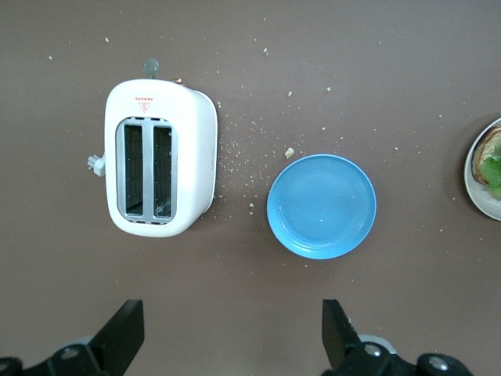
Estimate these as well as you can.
- In the real world, how wide is the blue plate (cm)?
- About 19.7 cm
- Quick one: depth of the blue plate (cm)?
- About 57.0 cm
- How far from the camera would you say the sandwich is (cm)?
- About 51.0 cm
